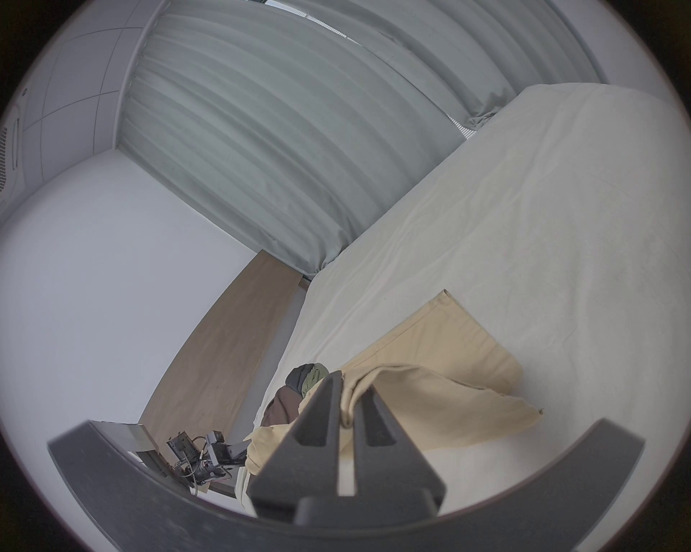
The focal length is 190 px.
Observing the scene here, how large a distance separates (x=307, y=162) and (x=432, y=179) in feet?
2.287

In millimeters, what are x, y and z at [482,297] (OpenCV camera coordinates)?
(245, 36, 284)

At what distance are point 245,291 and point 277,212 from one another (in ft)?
1.893

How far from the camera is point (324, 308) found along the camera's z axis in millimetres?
898

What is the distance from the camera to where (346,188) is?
1.054 m

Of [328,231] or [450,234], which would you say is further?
[328,231]

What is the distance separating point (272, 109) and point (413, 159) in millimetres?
835

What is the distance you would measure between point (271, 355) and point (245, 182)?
1126mm

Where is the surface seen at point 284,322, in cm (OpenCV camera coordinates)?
(-39.8, 30.2, 117.9)

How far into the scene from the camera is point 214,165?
3.308 feet

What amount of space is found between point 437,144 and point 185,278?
1661 millimetres

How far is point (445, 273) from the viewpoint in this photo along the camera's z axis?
0.398 meters

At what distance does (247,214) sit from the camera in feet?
4.019

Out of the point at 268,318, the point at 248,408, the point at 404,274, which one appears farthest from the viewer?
the point at 268,318

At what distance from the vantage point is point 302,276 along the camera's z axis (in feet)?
4.902

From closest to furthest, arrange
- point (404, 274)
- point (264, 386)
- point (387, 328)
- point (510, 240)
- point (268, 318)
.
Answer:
point (510, 240) → point (387, 328) → point (404, 274) → point (264, 386) → point (268, 318)

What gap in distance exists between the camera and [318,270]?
1446mm

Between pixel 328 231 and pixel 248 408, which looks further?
pixel 328 231

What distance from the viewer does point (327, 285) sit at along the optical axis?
3.537 ft

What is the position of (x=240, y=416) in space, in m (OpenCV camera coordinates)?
(-0.506, 0.681, 0.702)

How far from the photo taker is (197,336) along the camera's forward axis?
0.798 meters

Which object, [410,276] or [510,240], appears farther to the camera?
[410,276]

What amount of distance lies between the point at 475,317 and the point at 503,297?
0.057 m
